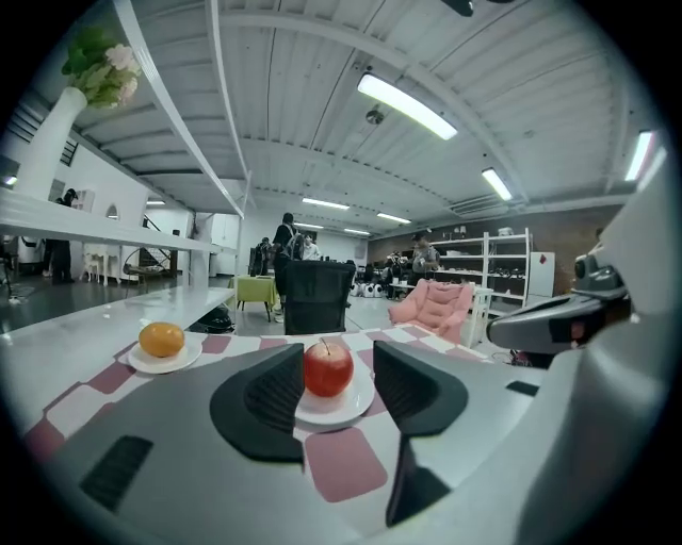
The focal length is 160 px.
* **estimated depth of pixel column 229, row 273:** 4.2 m
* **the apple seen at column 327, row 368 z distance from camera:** 0.2 m
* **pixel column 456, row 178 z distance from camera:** 2.5 m
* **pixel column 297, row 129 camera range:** 1.8 m
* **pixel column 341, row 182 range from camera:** 3.3 m
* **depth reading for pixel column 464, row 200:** 3.3 m
